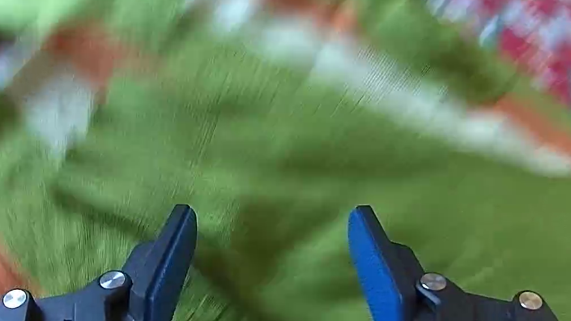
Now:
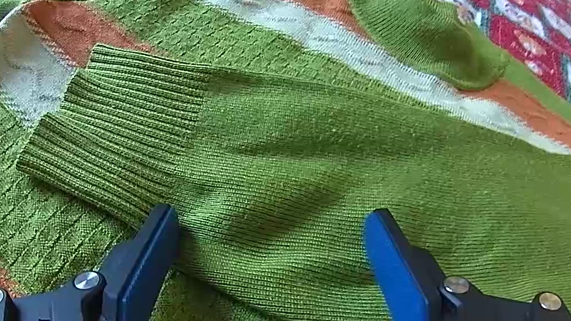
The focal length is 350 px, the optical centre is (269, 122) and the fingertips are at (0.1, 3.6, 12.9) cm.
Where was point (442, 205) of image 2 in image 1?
[442, 221]
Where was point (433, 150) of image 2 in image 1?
[435, 170]
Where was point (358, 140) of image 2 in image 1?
[362, 160]
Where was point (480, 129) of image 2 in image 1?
[476, 151]
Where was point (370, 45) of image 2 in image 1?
[376, 66]
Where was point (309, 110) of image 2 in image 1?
[316, 131]
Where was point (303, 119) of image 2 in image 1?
[311, 139]
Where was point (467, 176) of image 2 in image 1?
[467, 195]
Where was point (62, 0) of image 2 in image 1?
[81, 23]
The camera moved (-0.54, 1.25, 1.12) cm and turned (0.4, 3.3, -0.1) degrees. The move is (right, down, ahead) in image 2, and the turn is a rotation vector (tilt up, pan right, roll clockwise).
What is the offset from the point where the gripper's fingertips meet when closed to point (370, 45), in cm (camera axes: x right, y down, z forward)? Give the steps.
In image 1: (376, 66)
Lens distortion: small
Corrected for the turn = (376, 66) rotated by (-0.4, -3.3, 0.1) degrees = (354, 70)
Parallax in y = 70 - 45 = 25 px
Pixels from centre = 70 - 122 = -52 px
Depth = (focal length * move down - pixels from centre * move ahead) / parallax = (350 * 1.25 - (-52) * 1.12) / 25 = (437.5 - (-58.24)) / 25 = 495.74 / 25 = 19.8 cm
Right of the camera: about 6.0 cm
Down from the camera: about -4.6 cm
From the fingertips = (right, down, depth) - fingertips = (6.0, -4.6, 19.8) - (0.1, 3.6, 12.9) = (5.9, -8.2, 6.9) cm
Is that point where the fingertips would close? no
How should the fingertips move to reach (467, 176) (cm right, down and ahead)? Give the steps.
In image 1: (467, 195)
Lens distortion: significant, but it mostly cancels in the depth
Corrected for the turn = (467, 195) rotated by (-0.4, -3.3, 0.1) degrees = (441, 196)
Parallax in x = 441 - 467 = -26 px
Pixels from centre = 441 - 269 = 172 px
Depth = (focal length * move right - pixels from centre * move ahead) / parallax = (350 * (-0.54) - 172 * 1.12) / (-26) = (-189 - 192.64) / (-26) = -381.64 / (-26) = 14.7 cm
Right of the camera: about 9.5 cm
Down from the camera: about 2.6 cm
From the fingertips = (right, down, depth) - fingertips = (9.5, 2.6, 14.7) - (0.1, 3.6, 12.9) = (9.4, -1.0, 1.8) cm
Is that point where the fingertips would close? no
